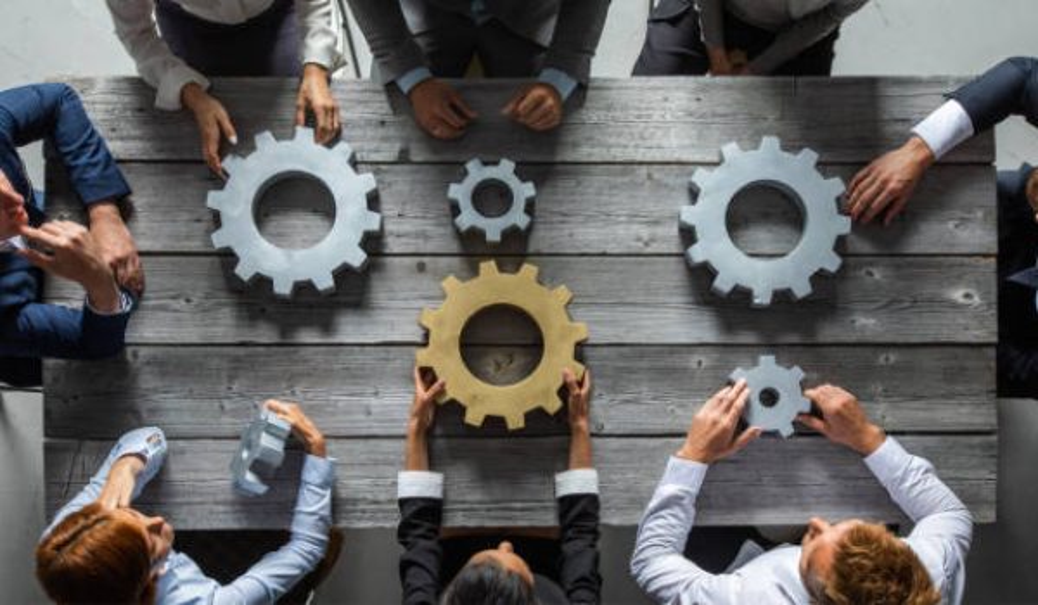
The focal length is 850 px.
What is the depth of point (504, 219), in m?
1.750
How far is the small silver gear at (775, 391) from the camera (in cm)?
172.9
